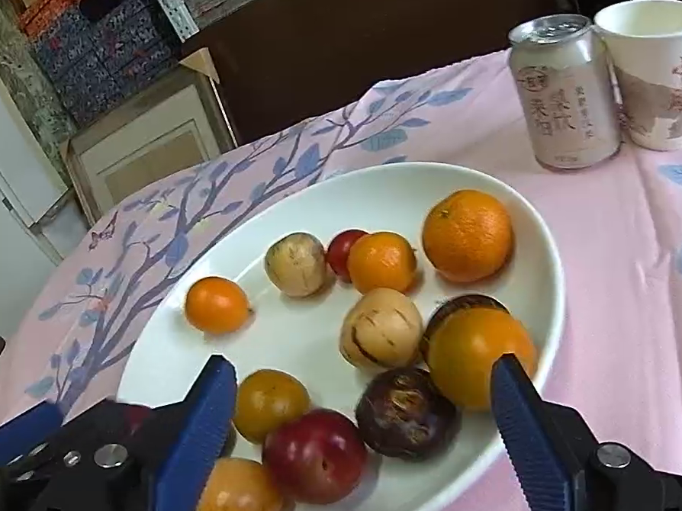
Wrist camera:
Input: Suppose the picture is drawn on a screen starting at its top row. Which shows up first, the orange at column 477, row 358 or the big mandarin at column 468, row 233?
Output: the big mandarin
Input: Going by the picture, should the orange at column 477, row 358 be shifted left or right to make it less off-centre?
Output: left
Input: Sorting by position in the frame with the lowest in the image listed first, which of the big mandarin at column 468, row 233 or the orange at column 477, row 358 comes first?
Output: the orange
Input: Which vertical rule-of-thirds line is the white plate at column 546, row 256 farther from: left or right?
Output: left
